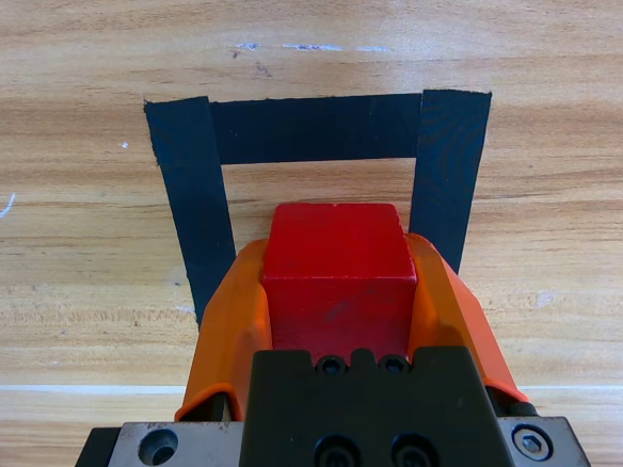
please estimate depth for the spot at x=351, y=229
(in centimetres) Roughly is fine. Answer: The camera is 12cm from the spot at x=351, y=229.
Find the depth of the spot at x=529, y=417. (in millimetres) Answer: It's roughly 75mm from the lens.
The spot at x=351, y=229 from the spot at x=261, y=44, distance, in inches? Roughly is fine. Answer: Approximately 2in.
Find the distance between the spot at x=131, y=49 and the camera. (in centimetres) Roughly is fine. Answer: 12cm from the camera.
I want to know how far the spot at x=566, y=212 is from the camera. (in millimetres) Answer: Somewhere near 140mm.
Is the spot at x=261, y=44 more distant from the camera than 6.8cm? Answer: yes
